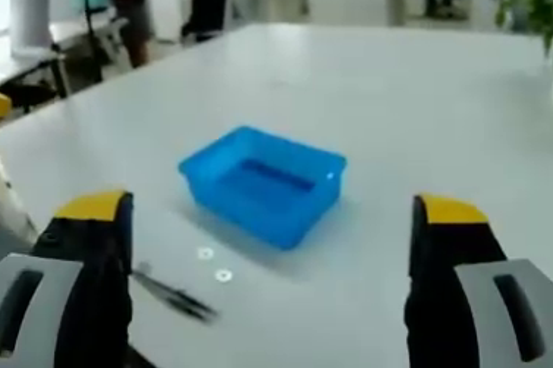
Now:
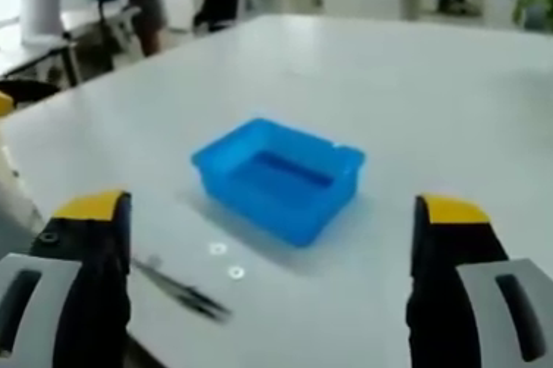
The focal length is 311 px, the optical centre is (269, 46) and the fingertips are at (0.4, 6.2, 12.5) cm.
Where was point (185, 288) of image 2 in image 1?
[174, 291]
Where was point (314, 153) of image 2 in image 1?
[298, 159]
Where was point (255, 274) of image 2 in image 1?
[243, 277]
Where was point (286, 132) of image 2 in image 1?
[271, 139]
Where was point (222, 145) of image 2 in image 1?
[207, 154]
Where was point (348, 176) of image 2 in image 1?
[331, 181]
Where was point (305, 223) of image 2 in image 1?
[290, 227]
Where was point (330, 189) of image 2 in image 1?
[313, 194]
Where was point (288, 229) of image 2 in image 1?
[273, 233]
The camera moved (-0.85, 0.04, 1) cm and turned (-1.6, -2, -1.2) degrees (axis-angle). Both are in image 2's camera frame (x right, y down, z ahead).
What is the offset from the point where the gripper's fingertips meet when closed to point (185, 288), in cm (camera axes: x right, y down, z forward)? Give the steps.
Same point in image 1: (174, 291)
Lens distortion: too large to triangulate
Depth: about 21.3 cm
Right of the camera: about -7.7 cm
Down from the camera: about 22.2 cm
From the fingertips = (right, down, depth) - fingertips = (-7.7, 22.2, 21.3) - (0.4, 6.2, 12.5) = (-8.1, 16.0, 8.8) cm
Is that point where the fingertips would close? no
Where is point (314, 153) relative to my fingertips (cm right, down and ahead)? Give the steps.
Same point in image 1: (298, 159)
Lens distortion: small
Corrected for the turn = (298, 159) rotated by (1.6, 2, 1.2) degrees = (306, 150)
Disparity in x = 306 - 314 = -8 px, too small to triangulate
Depth: about 36.2 cm
Right of the camera: about 5.5 cm
Down from the camera: about 13.1 cm
From the fingertips = (right, down, depth) - fingertips = (5.5, 13.1, 36.2) - (0.4, 6.2, 12.5) = (5.1, 6.9, 23.7) cm
Is that point where the fingertips would close? no
